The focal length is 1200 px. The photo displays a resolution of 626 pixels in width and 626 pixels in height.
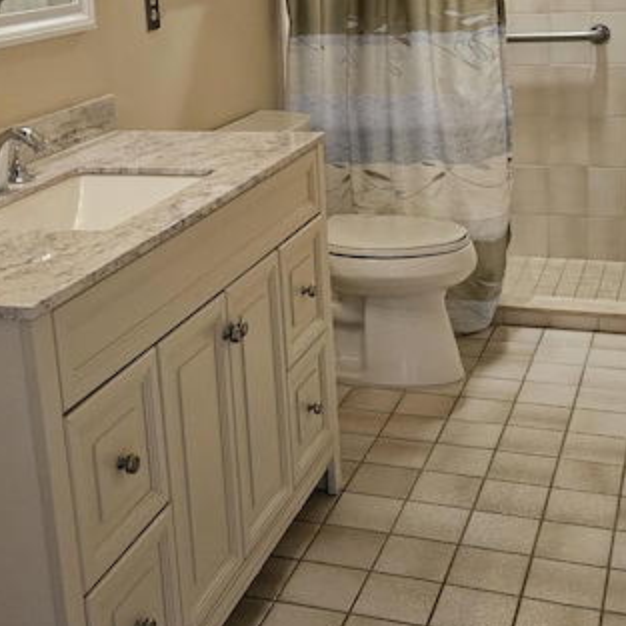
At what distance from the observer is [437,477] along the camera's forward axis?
295 cm

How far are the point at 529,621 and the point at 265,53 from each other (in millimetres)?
2011

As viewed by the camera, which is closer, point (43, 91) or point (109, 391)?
point (109, 391)

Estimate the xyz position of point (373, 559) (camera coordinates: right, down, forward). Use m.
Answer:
(0.12, 0.52, 2.60)

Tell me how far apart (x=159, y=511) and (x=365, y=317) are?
164 centimetres

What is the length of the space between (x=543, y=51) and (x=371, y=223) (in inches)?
52.1

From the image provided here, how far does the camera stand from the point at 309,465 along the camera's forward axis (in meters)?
2.68

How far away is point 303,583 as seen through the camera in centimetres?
253

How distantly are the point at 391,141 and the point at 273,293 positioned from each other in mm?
1396

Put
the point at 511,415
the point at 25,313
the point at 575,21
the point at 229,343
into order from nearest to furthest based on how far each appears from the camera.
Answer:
the point at 25,313, the point at 229,343, the point at 511,415, the point at 575,21

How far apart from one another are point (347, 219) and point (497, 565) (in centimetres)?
137

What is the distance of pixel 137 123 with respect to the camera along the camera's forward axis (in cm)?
290

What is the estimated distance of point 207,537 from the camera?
2.16 meters

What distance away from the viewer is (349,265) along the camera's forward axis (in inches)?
133

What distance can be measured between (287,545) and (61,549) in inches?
43.1

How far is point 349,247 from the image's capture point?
3.40m

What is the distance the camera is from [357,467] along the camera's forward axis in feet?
9.94

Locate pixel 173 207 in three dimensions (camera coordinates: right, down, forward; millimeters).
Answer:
(-236, -179, 2015)

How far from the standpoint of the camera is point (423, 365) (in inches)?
137

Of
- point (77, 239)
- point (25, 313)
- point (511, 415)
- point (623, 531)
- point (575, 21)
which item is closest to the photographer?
point (25, 313)

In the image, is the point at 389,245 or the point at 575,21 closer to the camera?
the point at 389,245

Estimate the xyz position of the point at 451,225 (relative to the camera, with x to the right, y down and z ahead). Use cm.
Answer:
(41, -26, 358)
